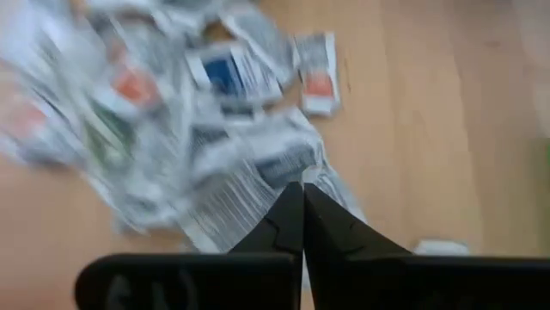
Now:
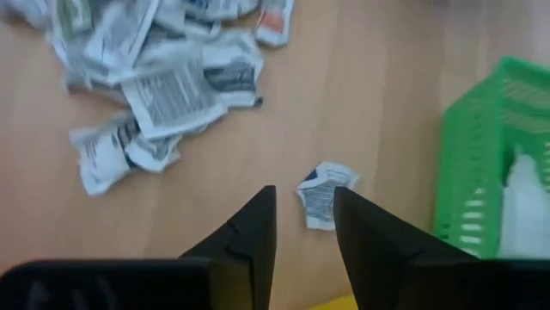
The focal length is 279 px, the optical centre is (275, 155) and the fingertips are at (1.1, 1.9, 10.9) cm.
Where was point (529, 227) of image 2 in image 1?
out of view
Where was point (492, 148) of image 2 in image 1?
out of view
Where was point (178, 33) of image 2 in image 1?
[219, 133]
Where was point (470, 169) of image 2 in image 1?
out of view
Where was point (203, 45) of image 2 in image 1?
[249, 137]
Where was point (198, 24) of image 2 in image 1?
[239, 115]
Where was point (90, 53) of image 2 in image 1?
[134, 191]
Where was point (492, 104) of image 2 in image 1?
out of view
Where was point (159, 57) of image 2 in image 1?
[208, 171]
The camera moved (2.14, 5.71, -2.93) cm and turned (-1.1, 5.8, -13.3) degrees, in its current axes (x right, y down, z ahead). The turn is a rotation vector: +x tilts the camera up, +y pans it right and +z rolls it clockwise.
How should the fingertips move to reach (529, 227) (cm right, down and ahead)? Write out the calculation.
Match in image 1: out of view, so can't triangulate
Depth by eye ≈ 20.6 cm
Right of the camera ≈ 19.0 cm
Down from the camera ≈ 5.4 cm
From the fingertips = (right, down, depth) - fingertips = (19.0, 5.4, 20.6) - (1.1, 1.9, 10.9) = (17.9, 3.5, 9.7) cm
Would the fingertips close on that exact spot? no
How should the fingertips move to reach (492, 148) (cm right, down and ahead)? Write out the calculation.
Match in image 1: out of view, so can't triangulate
Depth by eye ≈ 16.3 cm
Right of the camera = (x - centre x) * depth / focal length = (492 - 275) * 16.3 / 279 = 12.7 cm
Down from the camera = (y - centre y) * depth / focal length = (148 - 155) * 16.3 / 279 = -0.4 cm
From the fingertips = (right, down, depth) - fingertips = (12.7, -0.4, 16.3) - (1.1, 1.9, 10.9) = (11.6, -2.3, 5.4) cm
Would the fingertips close on that exact spot? no
